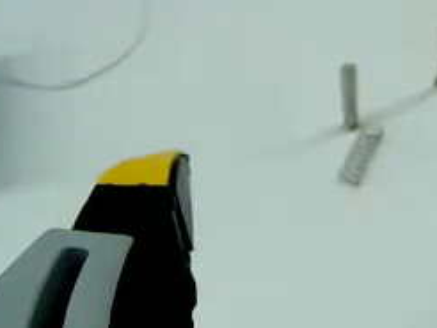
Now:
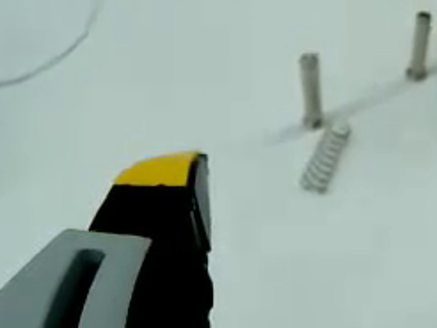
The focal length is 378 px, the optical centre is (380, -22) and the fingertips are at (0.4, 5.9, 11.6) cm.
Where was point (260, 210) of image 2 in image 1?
[299, 202]
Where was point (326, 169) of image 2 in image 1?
[360, 166]
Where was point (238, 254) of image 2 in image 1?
[278, 242]
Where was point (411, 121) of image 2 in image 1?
out of view
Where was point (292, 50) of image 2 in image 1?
[331, 61]
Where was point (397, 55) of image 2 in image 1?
[426, 66]
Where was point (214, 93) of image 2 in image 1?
[258, 100]
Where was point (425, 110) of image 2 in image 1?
out of view
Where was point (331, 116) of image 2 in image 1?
[365, 119]
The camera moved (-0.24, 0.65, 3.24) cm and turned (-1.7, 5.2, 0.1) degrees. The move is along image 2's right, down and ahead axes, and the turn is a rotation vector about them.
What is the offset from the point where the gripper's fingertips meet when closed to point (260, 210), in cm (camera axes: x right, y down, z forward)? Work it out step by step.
Same point in image 1: (299, 202)
Lens distortion: too large to triangulate
Depth by eye ≈ 17.8 cm
Right of the camera ≈ -6.8 cm
Down from the camera ≈ 13.2 cm
Offset = (right, down, depth) − fingertips = (-6.8, 13.2, 17.8) − (0.4, 5.9, 11.6) = (-7.2, 7.3, 6.2) cm
Would the fingertips close on that exact spot? no
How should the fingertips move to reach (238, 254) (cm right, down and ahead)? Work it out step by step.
Same point in image 1: (278, 242)
Lens distortion: too large to triangulate
Depth by eye ≈ 15.0 cm
Right of the camera ≈ -7.5 cm
Down from the camera ≈ 14.6 cm
Offset = (right, down, depth) − fingertips = (-7.5, 14.6, 15.0) − (0.4, 5.9, 11.6) = (-7.9, 8.7, 3.4) cm
Would the fingertips close on that exact spot? no
